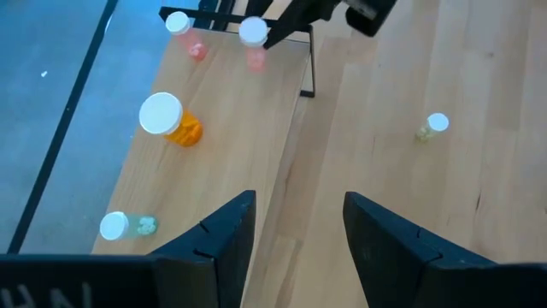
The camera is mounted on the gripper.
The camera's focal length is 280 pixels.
fingertip plane to the orange bottle at (171,120): 182 millimeters.
finger alignment to the reddish bottle at (184,35): 121 millimeters left / 79 millimeters up.
the pale green bottle at (128,225) forward separation from fingertips along the gripper's axis: 141 millimeters.
the pale green bottle at (128,225) above/below tool axis (wrist cam): 105 millimeters down.
